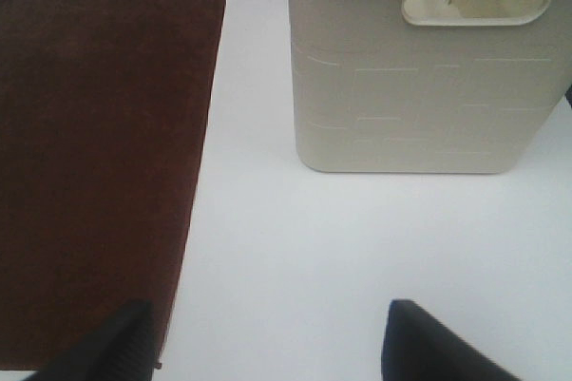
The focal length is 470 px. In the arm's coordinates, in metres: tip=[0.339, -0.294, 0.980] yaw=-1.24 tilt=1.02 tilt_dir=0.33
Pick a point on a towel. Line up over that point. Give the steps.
Towel: pixel (78, 170)
Spot straight below the gripper: below the image
Offset right in the image: about -0.179 m
Offset up in the image: about 0.275 m
Image right, in the arm's axes = (cos(yaw), sin(yaw)) = (cos(-1.24), sin(-1.24)) = (0.325, -0.946)
Image up, in the arm's axes = (-sin(yaw), cos(yaw)) = (0.946, 0.325)
Move = offset right * image right + offset up * image up = -0.179 * (0.325, -0.946) + 0.275 * (0.946, 0.325) = (0.202, 0.259) m
Goal = tip + move = (0.339, -0.294) + (0.202, 0.259) = (0.541, -0.035) m
Distance to move = sqrt(0.202^2 + 0.259^2) = 0.328 m
Lined up already (within 0.02 m)? 0.328 >= 0.02, so no
